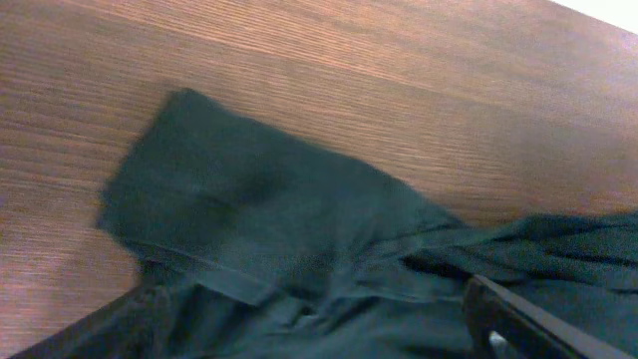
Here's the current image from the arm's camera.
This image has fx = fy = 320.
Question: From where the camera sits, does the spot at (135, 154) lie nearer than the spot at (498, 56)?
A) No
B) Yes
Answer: B) Yes

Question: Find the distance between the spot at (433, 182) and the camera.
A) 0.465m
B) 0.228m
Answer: B) 0.228m

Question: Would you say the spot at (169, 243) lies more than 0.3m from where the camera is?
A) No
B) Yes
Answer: A) No

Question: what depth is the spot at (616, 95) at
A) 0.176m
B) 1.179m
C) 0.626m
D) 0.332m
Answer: D) 0.332m

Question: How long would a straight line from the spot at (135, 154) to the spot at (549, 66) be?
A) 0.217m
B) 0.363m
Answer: B) 0.363m

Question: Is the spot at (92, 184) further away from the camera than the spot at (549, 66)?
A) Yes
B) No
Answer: B) No

